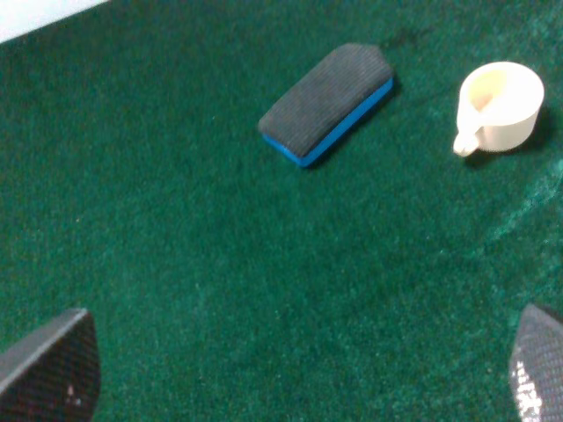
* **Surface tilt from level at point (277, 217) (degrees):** 0
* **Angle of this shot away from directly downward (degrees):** 31
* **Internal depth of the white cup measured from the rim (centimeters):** 3.3
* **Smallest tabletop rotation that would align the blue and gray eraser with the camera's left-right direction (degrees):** 44
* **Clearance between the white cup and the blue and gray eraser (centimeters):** 5.8
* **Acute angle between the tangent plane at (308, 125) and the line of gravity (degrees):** 85
